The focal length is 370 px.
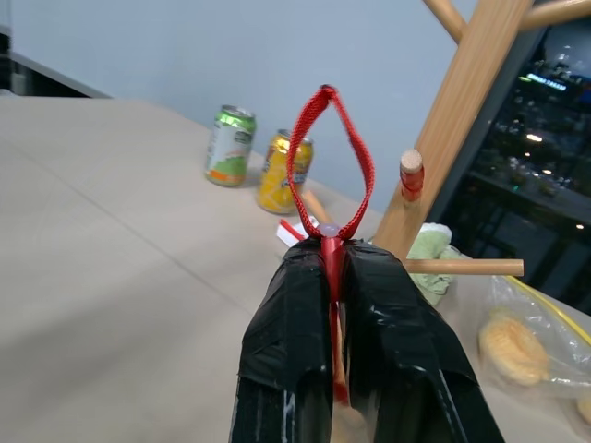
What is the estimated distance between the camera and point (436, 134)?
6.88 inches

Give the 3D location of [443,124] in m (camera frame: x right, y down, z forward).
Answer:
(0.073, -0.046, 0.173)

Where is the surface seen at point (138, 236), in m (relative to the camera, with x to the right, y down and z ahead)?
(-0.163, 0.017, 0.392)

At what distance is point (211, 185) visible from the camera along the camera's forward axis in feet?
1.905

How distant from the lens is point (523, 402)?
1.084 feet

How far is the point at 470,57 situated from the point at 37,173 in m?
0.484

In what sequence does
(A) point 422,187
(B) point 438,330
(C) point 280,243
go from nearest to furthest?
(B) point 438,330 → (A) point 422,187 → (C) point 280,243

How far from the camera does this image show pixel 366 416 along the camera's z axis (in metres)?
0.064

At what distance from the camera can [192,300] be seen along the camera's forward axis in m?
0.330

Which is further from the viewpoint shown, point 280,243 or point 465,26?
point 280,243

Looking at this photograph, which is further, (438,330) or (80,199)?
(80,199)

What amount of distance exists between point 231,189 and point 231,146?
0.076m

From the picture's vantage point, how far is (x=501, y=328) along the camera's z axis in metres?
0.376

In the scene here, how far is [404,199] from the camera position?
17.9 cm

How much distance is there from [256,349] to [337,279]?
32 mm

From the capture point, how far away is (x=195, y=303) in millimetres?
328

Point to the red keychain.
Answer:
(327,161)
